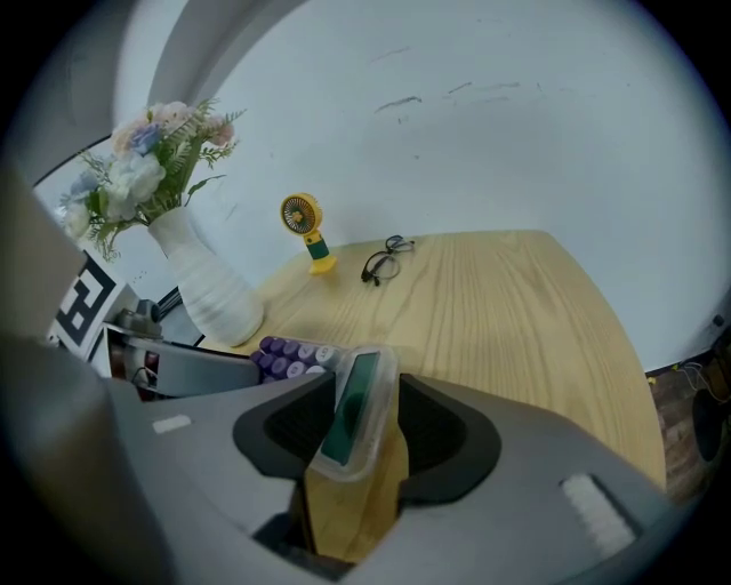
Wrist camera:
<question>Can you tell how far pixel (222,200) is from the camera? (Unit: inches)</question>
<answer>18.8 in.</answer>
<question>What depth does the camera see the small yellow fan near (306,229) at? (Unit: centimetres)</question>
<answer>29.1 cm.</answer>
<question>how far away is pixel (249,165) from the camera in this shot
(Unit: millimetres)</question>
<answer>354 mm.</answer>
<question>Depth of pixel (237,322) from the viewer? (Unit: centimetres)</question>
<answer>19.4 cm.</answer>
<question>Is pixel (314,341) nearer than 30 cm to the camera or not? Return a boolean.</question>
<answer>True</answer>
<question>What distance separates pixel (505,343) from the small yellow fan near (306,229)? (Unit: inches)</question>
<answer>12.7 in.</answer>
